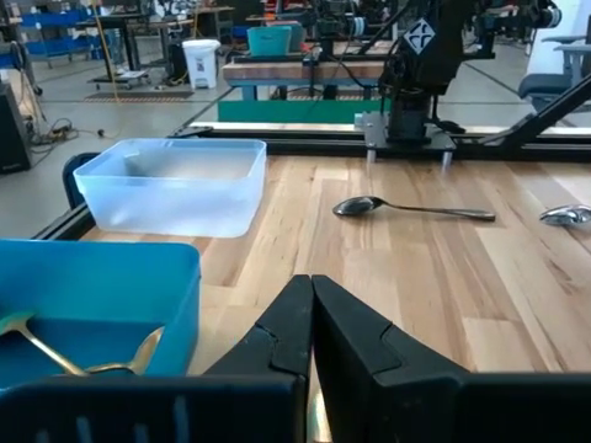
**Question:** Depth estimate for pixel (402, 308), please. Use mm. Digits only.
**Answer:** 316

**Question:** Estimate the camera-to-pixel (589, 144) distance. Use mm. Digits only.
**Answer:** 598

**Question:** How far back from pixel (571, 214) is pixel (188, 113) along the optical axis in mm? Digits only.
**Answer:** 3587

